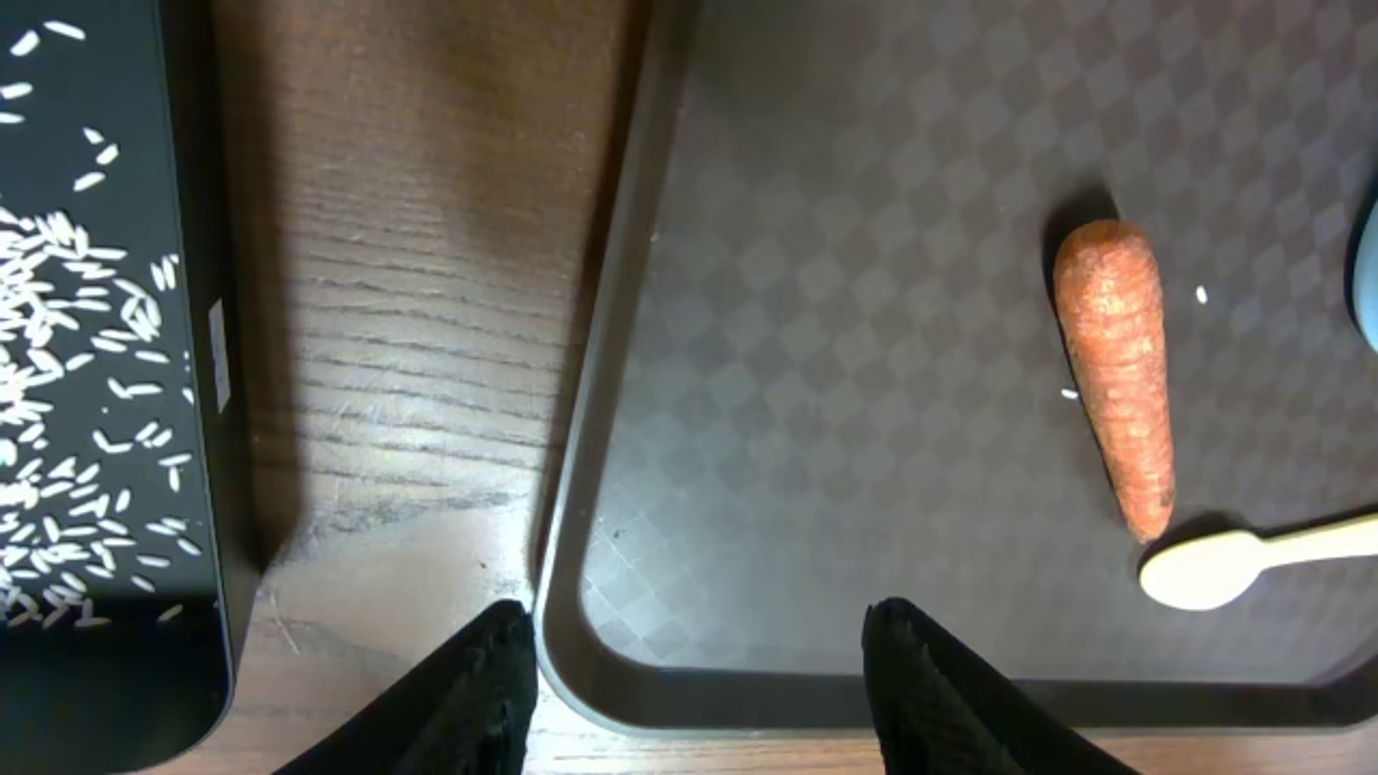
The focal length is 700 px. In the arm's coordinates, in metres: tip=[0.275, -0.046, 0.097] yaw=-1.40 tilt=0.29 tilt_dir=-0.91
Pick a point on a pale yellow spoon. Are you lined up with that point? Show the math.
Pale yellow spoon: pixel (1198, 573)
Where the gripper would land: (595, 396)
Offset right in the image ≈ 0.227 m
Offset up in the image ≈ -0.088 m
Image right, in the arm's axes = (cos(yaw), sin(yaw)) = (cos(-1.40), sin(-1.40)) = (0.170, -0.985)
Image up, in the arm's axes = (-sin(yaw), cos(yaw)) = (0.985, 0.170)
Move = offset right * image right + offset up * image up = 0.227 * (0.170, -0.985) + (-0.088) * (0.985, 0.170) = (-0.048, -0.239) m
Target = tip + move = (0.275, -0.046) + (-0.048, -0.239) = (0.227, -0.285) m
Distance to move = sqrt((-0.048)^2 + (-0.239)^2) = 0.244 m
Lined up (within 0.02 m)? 0.244 >= 0.02, so no
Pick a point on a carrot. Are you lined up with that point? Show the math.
Carrot: pixel (1107, 289)
Where the gripper would land: (595, 396)
Offset right in the image ≈ 0.139 m
Offset up in the image ≈ 0.028 m
Image right, in the arm's axes = (cos(yaw), sin(yaw)) = (cos(-1.40), sin(-1.40)) = (0.170, -0.985)
Image up, in the arm's axes = (-sin(yaw), cos(yaw)) = (0.985, 0.170)
Move = offset right * image right + offset up * image up = 0.139 * (0.170, -0.985) + 0.028 * (0.985, 0.170) = (0.051, -0.132) m
Target = tip + move = (0.275, -0.046) + (0.051, -0.132) = (0.326, -0.178) m
Distance to move = sqrt(0.051^2 + (-0.132)^2) = 0.142 m
Lined up (within 0.02 m)? 0.142 >= 0.02, so no
